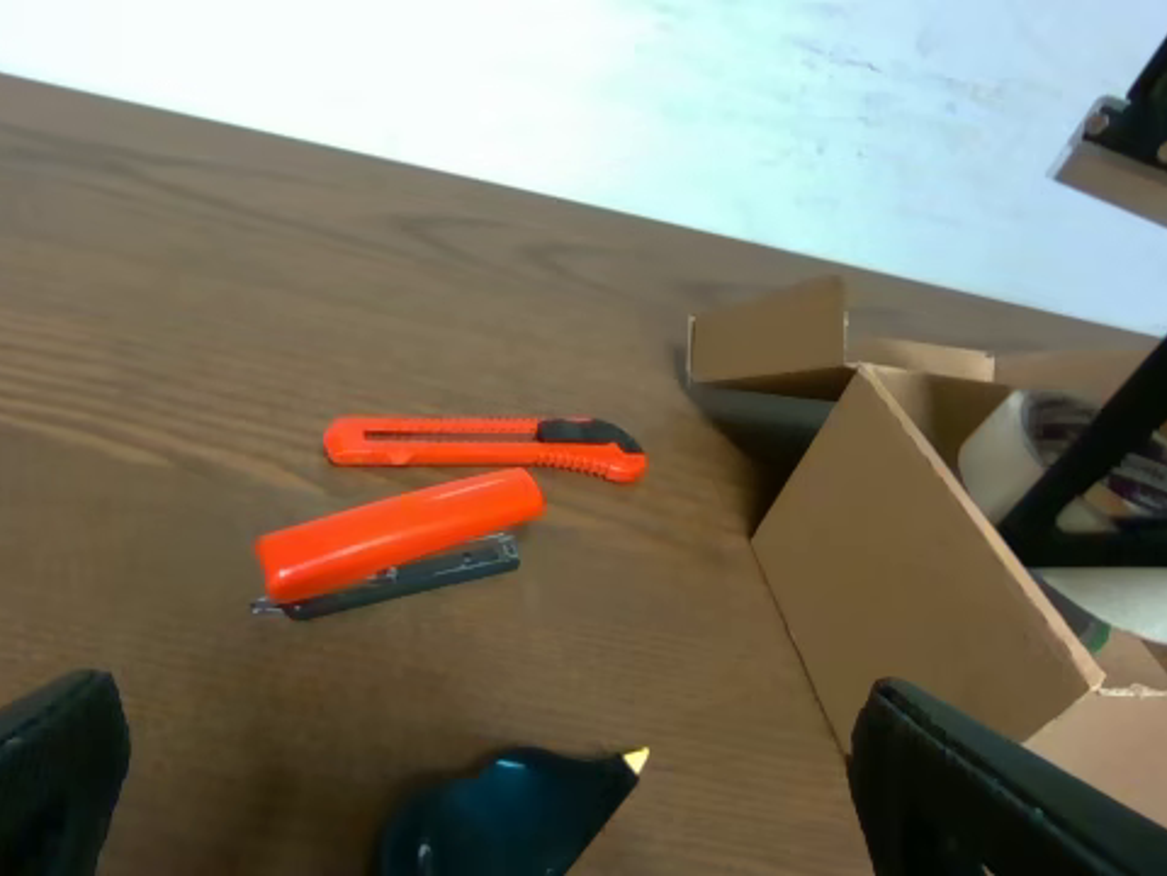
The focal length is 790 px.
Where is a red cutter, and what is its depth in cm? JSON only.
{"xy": [584, 446], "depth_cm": 36.2}
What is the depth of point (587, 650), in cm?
29.2
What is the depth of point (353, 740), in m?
0.25
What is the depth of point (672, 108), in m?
0.56
